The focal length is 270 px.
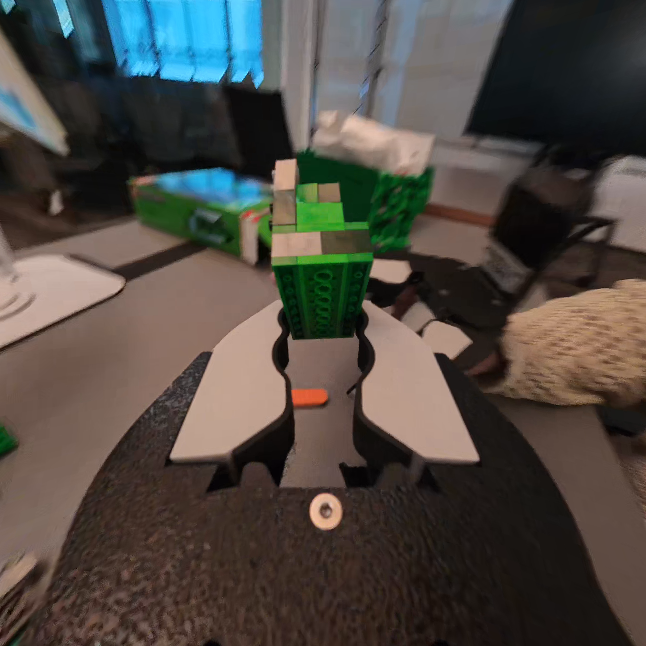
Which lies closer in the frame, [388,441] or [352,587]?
[352,587]

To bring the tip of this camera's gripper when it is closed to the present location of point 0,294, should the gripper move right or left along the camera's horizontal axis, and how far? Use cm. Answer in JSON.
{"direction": "left", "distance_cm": 35.8}

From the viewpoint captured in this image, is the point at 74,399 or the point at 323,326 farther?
the point at 74,399

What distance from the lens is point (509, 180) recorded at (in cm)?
328.0

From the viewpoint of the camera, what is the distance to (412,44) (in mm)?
3117

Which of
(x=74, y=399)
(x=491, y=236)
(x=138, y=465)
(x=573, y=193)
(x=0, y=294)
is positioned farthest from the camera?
(x=0, y=294)

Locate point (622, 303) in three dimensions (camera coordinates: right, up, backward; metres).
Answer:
(0.304, 0.020, -0.275)

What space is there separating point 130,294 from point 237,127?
1.19 m

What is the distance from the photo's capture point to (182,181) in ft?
1.70

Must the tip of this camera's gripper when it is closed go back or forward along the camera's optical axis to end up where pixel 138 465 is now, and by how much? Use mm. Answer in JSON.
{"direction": "back", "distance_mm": 84}

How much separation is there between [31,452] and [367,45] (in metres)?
4.70

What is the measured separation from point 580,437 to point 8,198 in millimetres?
4135

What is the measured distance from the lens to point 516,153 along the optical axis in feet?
10.52

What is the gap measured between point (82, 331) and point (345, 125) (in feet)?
1.89

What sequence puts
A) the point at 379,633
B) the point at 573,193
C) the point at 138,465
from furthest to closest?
the point at 573,193 → the point at 138,465 → the point at 379,633

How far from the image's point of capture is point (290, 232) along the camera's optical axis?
0.284 feet

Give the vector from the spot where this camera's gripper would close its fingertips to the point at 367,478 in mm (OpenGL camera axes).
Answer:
(32, -123, -55)

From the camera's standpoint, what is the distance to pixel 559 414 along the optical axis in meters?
0.27

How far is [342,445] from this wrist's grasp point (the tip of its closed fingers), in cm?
13.1

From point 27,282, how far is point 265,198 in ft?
1.15

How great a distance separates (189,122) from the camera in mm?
3055

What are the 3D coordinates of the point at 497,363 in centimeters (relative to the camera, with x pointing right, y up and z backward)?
(16.5, -3.8, -25.6)

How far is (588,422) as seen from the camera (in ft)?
0.86

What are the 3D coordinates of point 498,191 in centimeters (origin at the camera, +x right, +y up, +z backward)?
(69.7, 51.9, -107.4)

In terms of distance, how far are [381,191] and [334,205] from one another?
1.282ft

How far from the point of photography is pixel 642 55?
1726 millimetres

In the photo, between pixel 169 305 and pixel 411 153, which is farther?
pixel 411 153
